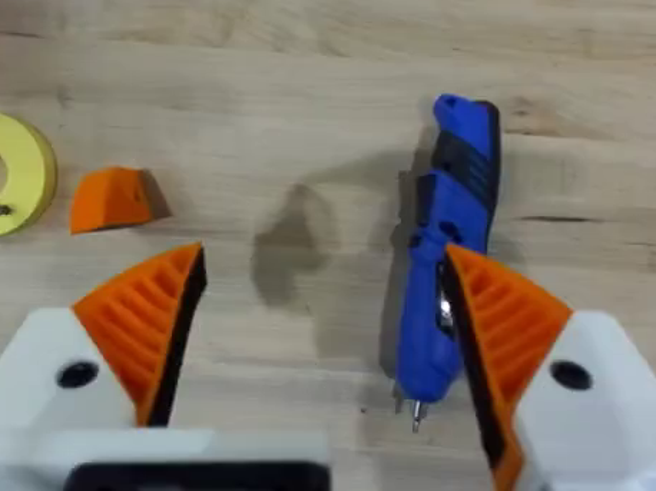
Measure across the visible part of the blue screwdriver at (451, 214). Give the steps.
True size ≈ 20.5 cm
Opposite edges: (412, 403), (475, 101)
Size in the image = √((475 − 412)² + (403 − 101)²) = 309 px
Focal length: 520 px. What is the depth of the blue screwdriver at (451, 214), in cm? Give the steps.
Depth = focal length × true size ÷ size in the image = 520 × 20.5 ÷ 309 = 34.5 cm
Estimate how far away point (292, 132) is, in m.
0.38
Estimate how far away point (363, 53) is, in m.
0.38
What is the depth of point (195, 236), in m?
0.38
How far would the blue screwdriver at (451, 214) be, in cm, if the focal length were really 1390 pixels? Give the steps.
Depth = focal length × true size ÷ size in the image = 1390 × 20.5 ÷ 309 = 92.2 cm
